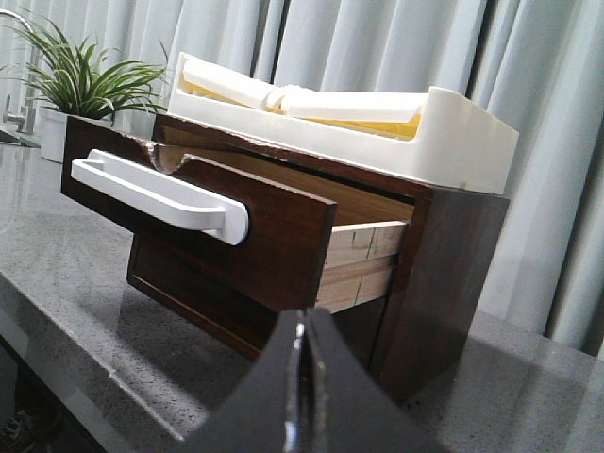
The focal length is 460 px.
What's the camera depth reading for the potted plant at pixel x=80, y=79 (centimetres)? I'd estimate 118.9 cm.
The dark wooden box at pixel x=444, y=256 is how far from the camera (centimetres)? Somewhere near 40.5 cm.
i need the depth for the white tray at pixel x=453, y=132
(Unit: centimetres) Close to 37.8 cm.
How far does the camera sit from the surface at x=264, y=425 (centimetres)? Roughly 6.7 cm from the viewpoint.
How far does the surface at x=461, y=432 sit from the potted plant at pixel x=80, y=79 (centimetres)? About 118.2 cm, straight-line.
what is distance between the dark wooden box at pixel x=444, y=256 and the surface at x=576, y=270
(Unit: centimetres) Around 45.3 cm, point to point.
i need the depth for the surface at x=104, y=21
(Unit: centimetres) Approximately 152.2 cm.
